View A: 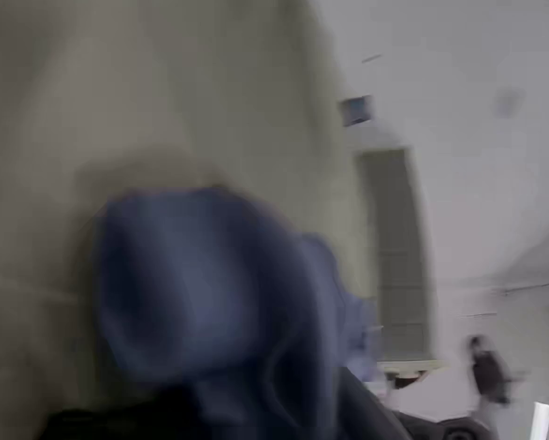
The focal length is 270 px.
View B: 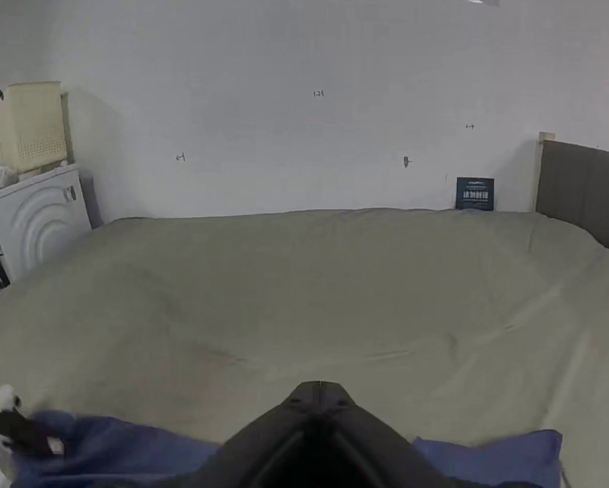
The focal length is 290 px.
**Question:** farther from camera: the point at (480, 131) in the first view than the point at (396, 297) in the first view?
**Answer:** Yes

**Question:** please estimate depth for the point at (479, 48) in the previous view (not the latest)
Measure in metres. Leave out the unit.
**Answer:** 0.80

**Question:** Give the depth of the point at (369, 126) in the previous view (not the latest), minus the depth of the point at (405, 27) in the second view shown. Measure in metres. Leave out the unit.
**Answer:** 0.48

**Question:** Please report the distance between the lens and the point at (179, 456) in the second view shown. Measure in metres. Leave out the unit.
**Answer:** 0.24

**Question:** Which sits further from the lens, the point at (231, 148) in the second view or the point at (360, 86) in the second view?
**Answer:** point at (231, 148) in the second view

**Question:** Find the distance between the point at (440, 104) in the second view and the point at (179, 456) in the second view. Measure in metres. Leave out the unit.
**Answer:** 1.27

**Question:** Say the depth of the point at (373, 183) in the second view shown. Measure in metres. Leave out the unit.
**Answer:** 1.15

